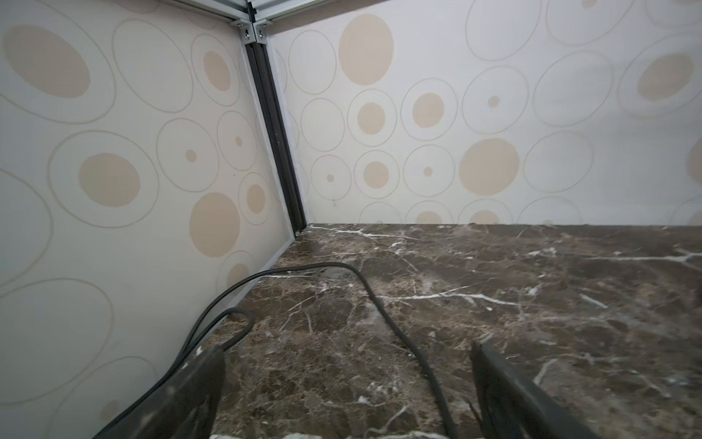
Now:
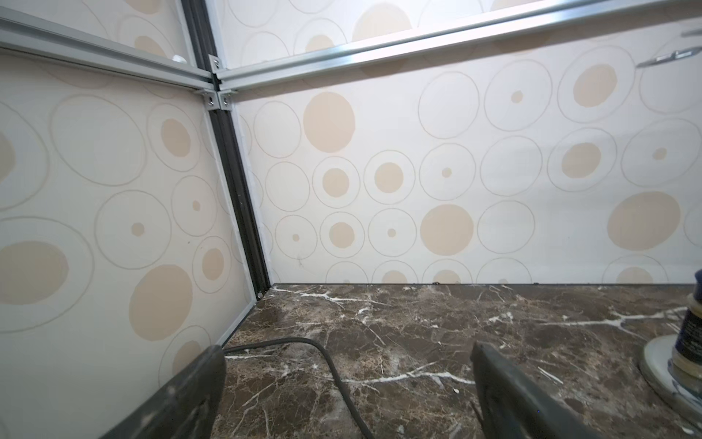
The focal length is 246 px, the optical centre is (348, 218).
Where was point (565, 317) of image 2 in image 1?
[617, 253]
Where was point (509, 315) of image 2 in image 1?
[552, 250]
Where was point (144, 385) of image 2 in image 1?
[206, 292]
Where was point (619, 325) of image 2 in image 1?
[683, 261]
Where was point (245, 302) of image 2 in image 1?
[284, 238]
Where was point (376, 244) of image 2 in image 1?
[411, 184]
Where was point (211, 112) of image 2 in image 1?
[247, 46]
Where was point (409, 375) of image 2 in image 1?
[442, 295]
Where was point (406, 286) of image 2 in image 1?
[440, 225]
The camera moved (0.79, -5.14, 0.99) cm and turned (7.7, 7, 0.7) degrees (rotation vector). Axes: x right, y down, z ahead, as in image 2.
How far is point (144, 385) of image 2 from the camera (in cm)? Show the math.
Same point in image 1: (206, 292)
Lens distortion: small, but non-square pixels can throw off triangulation
Depth by eye ≈ 34.4 cm
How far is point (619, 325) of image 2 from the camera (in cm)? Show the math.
Same point in image 1: (683, 261)
Lens distortion: small, but non-square pixels can throw off triangulation
Depth by eye ≈ 35.9 cm
